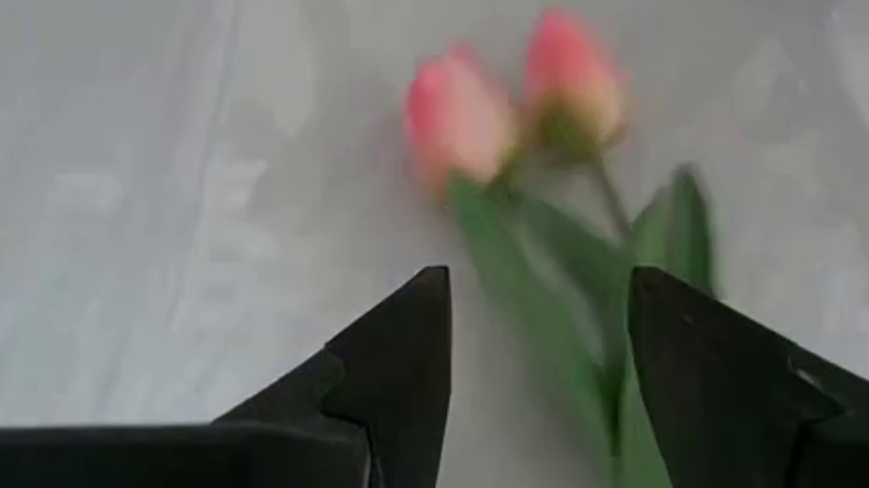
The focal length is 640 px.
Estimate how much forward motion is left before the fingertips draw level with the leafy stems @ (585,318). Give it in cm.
6.8
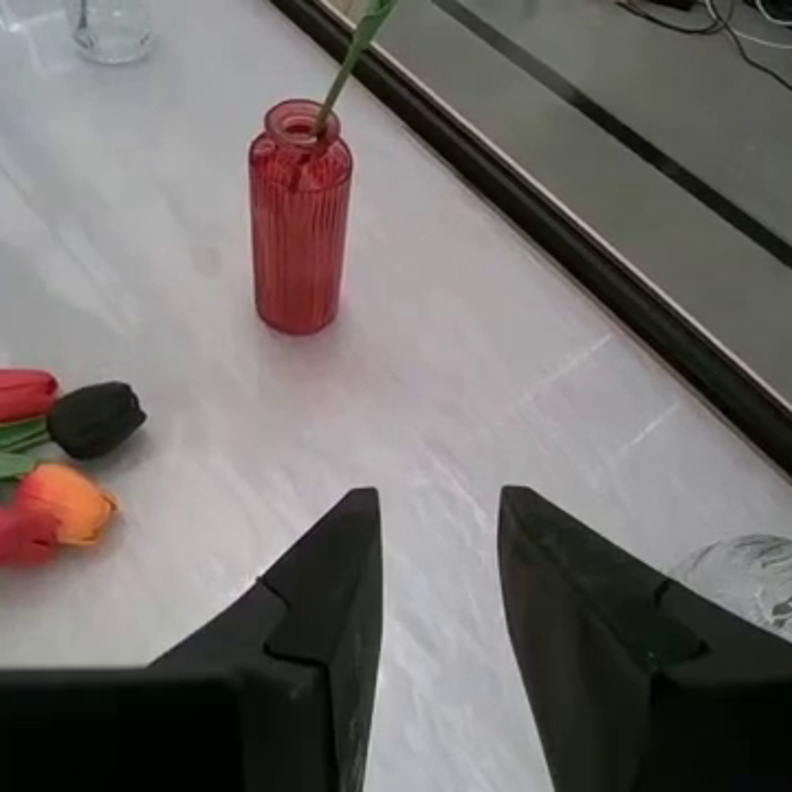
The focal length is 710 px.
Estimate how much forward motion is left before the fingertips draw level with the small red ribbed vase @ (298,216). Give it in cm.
26.9
